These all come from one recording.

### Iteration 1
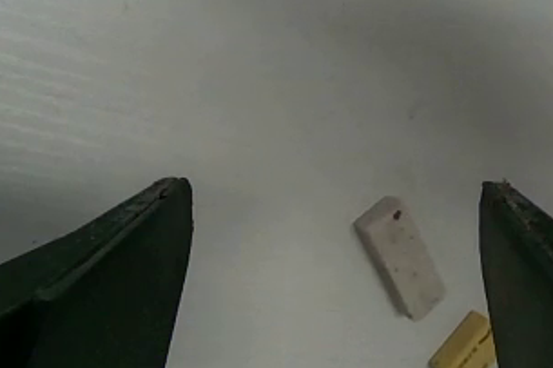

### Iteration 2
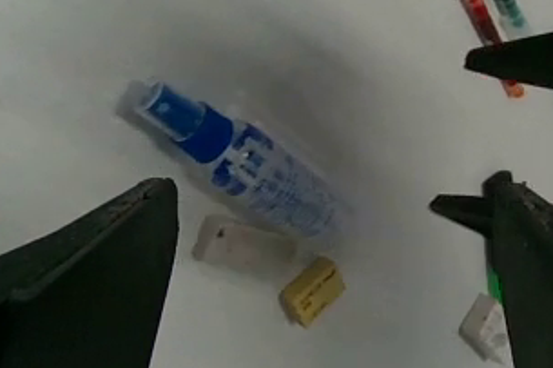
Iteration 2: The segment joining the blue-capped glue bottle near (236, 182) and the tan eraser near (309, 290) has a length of nine centimetres.
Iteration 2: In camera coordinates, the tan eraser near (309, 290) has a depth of thirty-eight centimetres.
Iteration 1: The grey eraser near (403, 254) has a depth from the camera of twenty-nine centimetres.
